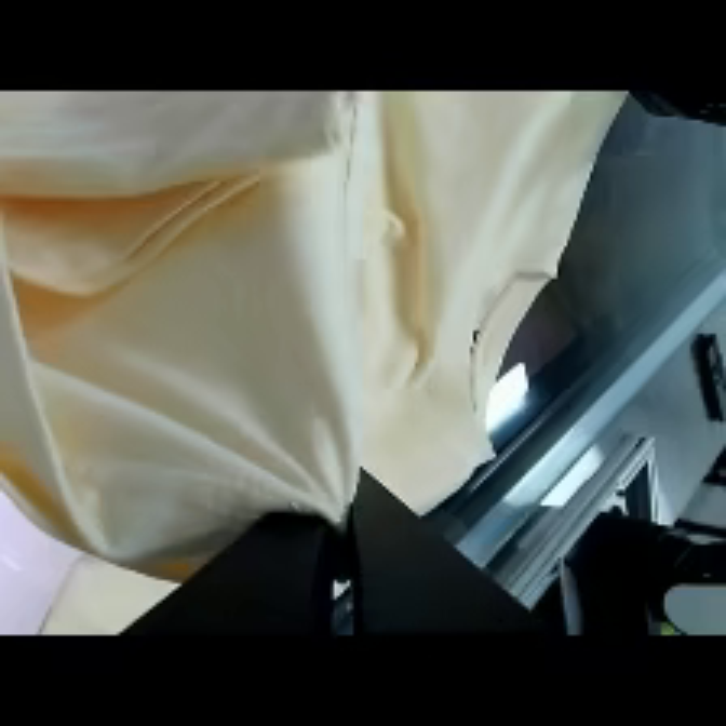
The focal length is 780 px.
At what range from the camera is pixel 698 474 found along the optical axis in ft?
3.636

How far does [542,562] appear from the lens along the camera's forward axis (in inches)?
29.67

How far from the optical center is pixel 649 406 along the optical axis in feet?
3.123

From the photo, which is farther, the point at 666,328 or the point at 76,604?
the point at 666,328

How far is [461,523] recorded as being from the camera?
671mm

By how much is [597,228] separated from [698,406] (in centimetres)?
41.8

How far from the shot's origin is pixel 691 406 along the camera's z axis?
106.0 centimetres

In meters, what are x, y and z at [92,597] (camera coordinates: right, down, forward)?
(-0.128, 0.116, 0.406)

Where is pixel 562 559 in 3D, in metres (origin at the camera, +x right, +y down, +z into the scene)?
(0.220, 0.180, 0.763)

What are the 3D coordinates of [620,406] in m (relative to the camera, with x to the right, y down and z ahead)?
(0.319, 0.035, 0.879)

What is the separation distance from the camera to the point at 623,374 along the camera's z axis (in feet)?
2.872

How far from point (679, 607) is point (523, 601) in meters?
0.140

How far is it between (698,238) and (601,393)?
1.074 ft

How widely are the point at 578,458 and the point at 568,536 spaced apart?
8.5cm

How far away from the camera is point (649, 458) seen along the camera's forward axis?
912 mm

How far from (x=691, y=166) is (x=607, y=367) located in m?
0.301

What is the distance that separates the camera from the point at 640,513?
0.923m

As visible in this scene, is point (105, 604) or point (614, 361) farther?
point (614, 361)

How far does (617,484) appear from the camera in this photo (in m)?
0.846

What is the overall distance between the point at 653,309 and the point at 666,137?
7.86 inches

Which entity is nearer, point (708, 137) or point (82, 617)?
point (82, 617)
